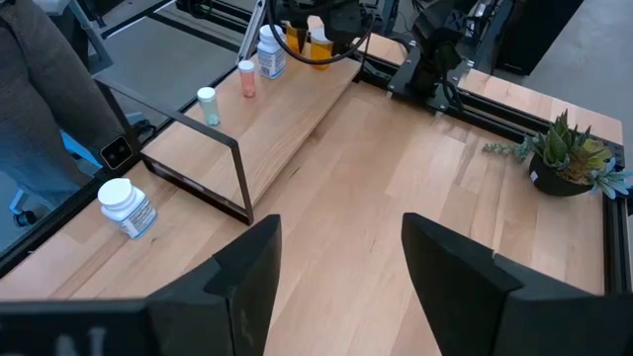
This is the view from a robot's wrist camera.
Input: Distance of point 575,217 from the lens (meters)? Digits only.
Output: 0.521
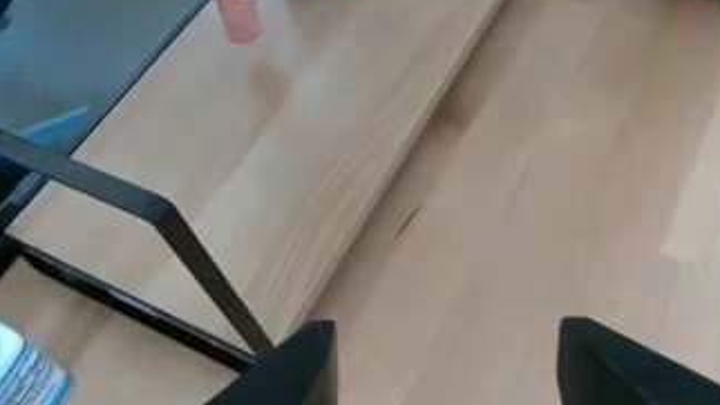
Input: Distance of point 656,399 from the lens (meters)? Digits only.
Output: 0.075
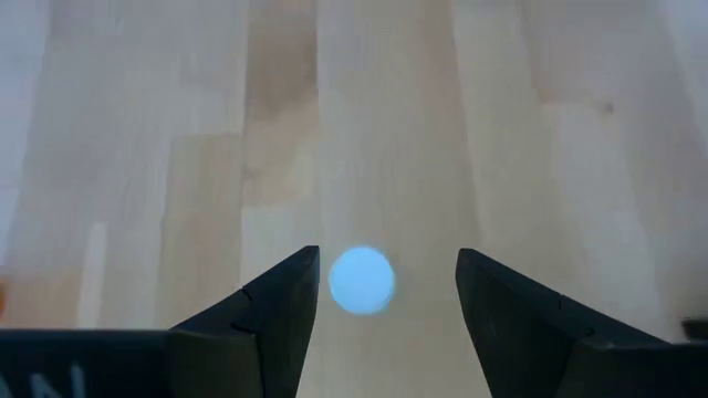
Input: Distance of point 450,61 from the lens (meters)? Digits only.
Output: 0.236
